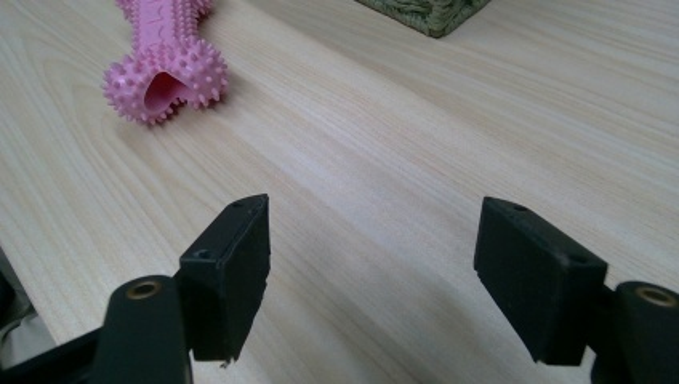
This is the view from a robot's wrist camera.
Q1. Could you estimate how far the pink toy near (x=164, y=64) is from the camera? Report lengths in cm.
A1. About 16.2 cm from the camera.

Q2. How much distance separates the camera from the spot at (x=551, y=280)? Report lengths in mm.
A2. About 69 mm.

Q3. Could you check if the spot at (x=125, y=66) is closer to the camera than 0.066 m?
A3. No.

